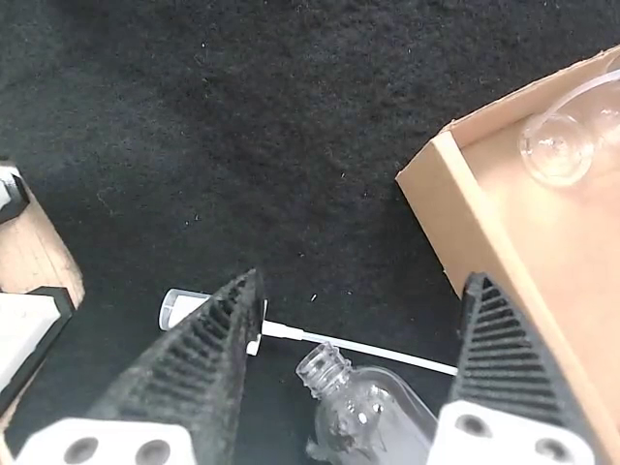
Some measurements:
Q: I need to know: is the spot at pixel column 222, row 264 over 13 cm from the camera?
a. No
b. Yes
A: b
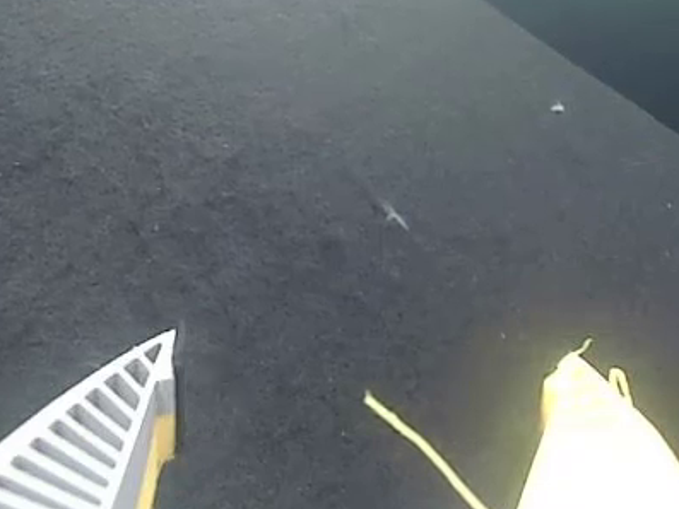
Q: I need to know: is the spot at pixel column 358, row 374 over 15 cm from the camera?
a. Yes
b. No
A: a
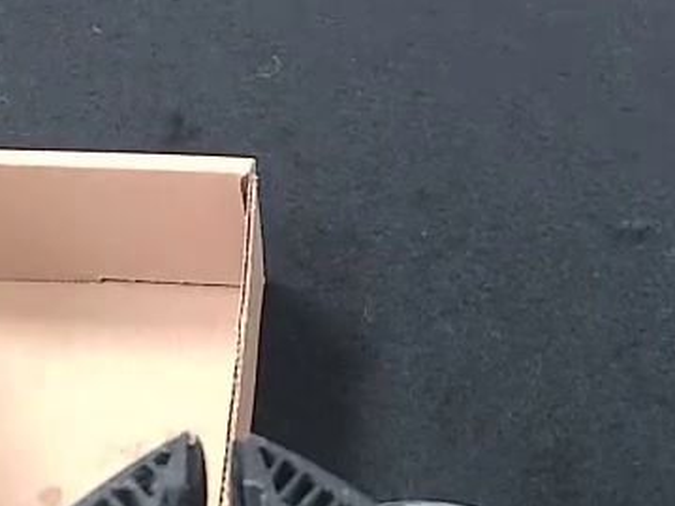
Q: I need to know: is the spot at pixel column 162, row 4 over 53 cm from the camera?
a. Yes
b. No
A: b
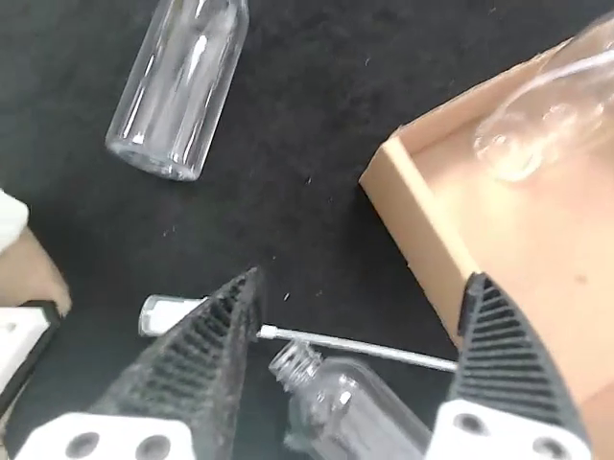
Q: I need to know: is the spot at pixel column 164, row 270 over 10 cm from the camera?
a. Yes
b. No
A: a
